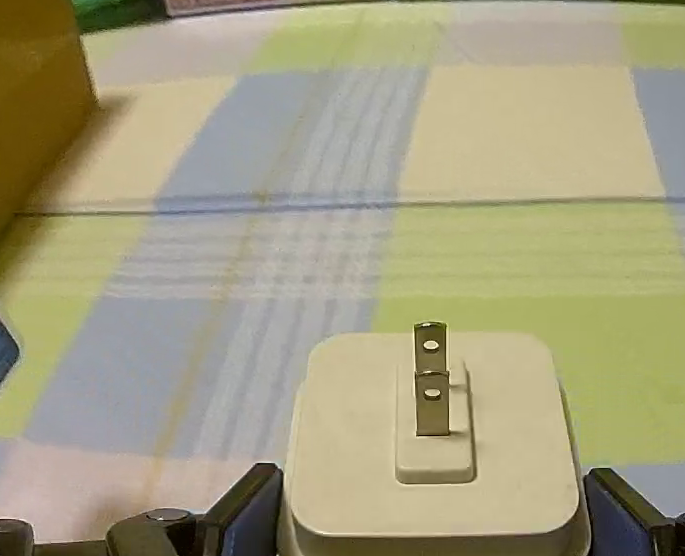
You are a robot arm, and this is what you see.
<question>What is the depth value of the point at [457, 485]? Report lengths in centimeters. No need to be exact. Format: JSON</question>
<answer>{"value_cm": 12}</answer>
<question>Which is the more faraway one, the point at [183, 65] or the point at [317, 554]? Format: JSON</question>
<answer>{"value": "point at [183, 65]"}</answer>
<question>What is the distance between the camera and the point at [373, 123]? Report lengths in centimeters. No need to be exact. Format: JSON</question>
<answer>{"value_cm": 47}</answer>
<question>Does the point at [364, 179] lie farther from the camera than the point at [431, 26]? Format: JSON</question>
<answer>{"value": false}</answer>
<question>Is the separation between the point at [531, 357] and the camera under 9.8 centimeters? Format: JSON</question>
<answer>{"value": false}</answer>
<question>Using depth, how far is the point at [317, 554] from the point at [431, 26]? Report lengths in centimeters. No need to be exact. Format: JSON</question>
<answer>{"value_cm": 54}</answer>
